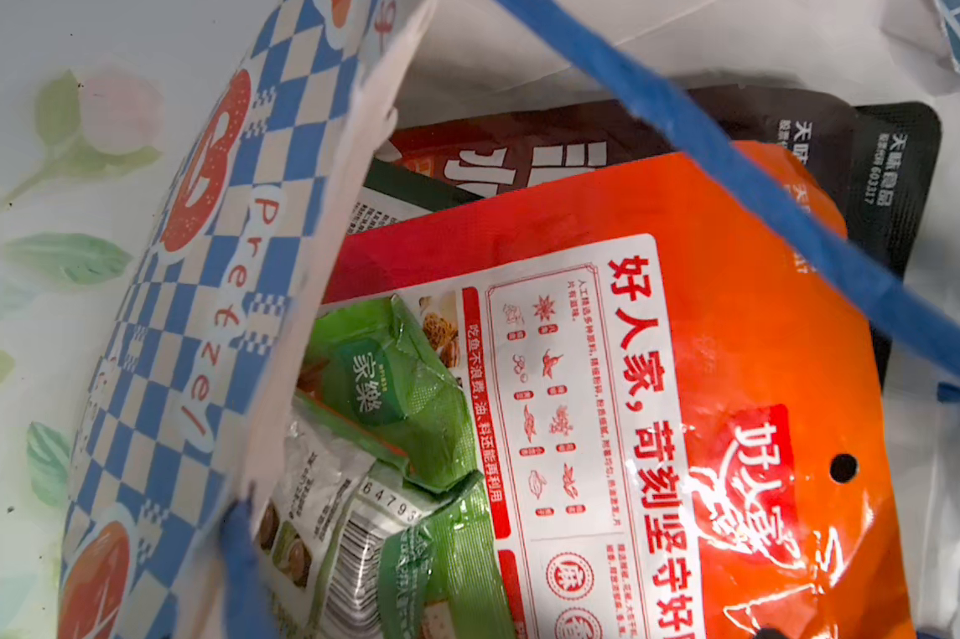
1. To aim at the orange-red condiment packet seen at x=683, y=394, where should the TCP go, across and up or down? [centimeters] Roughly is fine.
6 to the right; 0 up
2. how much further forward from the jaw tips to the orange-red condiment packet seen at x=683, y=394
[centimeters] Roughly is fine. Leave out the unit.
6
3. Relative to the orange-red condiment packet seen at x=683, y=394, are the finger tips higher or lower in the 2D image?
lower
